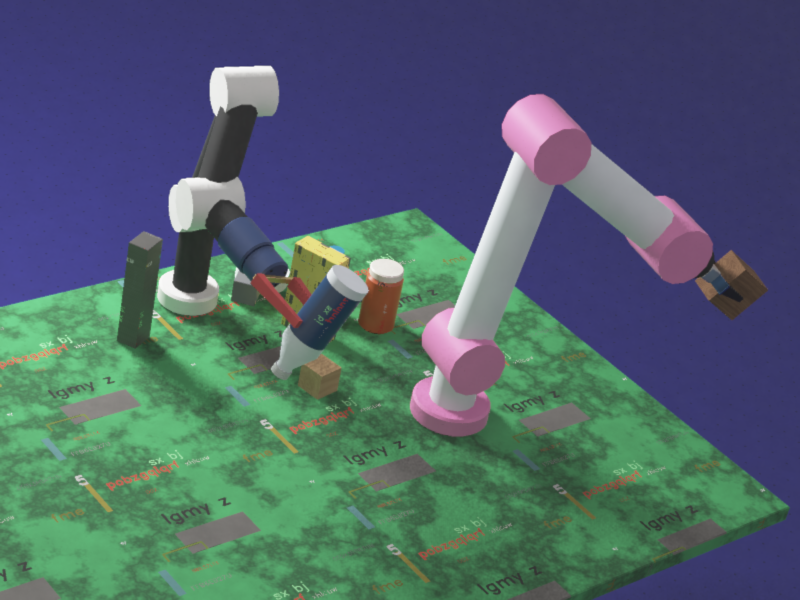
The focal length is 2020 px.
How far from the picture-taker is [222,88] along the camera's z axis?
321.5 centimetres

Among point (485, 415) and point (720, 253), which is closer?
point (485, 415)

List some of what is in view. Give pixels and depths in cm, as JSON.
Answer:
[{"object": "jar", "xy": [381, 296], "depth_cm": 355.0}]

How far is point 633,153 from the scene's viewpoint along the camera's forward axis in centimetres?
600.1

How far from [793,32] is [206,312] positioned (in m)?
3.960

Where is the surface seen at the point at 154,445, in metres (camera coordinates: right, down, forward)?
(-0.391, 0.232, 3.214)

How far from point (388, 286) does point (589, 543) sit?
620mm

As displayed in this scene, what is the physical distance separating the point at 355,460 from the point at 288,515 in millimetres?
194

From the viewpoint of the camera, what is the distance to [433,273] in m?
3.808

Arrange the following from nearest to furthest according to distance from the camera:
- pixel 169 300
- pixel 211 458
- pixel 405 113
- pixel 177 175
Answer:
pixel 211 458
pixel 169 300
pixel 177 175
pixel 405 113

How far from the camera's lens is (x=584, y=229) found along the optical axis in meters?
5.559

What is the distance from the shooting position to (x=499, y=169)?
5765 mm

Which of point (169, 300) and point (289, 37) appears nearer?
point (169, 300)

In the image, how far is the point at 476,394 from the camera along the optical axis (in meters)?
3.401

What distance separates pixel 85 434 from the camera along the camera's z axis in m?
3.207

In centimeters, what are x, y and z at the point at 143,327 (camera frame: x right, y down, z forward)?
(-43.5, 4.7, 342.5)

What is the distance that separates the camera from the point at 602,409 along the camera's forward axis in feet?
11.568

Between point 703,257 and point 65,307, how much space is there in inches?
43.14
